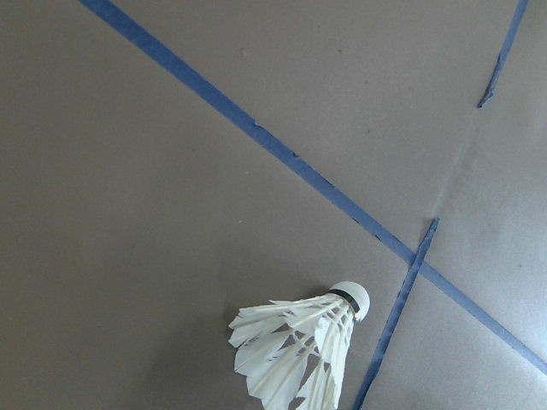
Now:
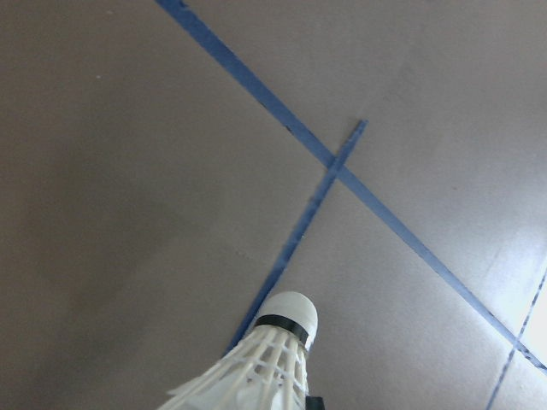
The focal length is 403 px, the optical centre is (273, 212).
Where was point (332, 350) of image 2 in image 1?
out of view
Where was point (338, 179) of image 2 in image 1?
[419, 274]
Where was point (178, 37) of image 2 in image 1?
[292, 179]
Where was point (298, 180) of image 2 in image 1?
[388, 279]
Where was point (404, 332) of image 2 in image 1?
out of view
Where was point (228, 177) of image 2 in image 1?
[333, 285]
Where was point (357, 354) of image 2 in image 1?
out of view
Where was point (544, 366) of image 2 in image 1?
out of view
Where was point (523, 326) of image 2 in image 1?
out of view
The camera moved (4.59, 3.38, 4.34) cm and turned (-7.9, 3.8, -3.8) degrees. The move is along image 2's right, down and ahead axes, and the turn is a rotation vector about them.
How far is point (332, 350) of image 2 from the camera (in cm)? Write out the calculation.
Same point in image 1: out of view, so can't triangulate
Estimated depth ≈ 31.0 cm
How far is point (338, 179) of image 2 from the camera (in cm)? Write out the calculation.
Same point in image 1: (419, 274)
Lens distortion: small
With the camera's turn undone = (419, 274) rotated by (7.9, -3.8, 3.8) degrees = (385, 226)
Shift in x = 385 − 338 = 47 px
Pixels from centre = 385 − 273 = 112 px
Depth = (focal length × move right − pixels from centre × move ahead) ÷ shift = (403 × 4.59 − 112 × 4.34) ÷ 47 = (1849.77 − 486.08) ÷ 47 = 1363.69 ÷ 47 = 29.0 cm
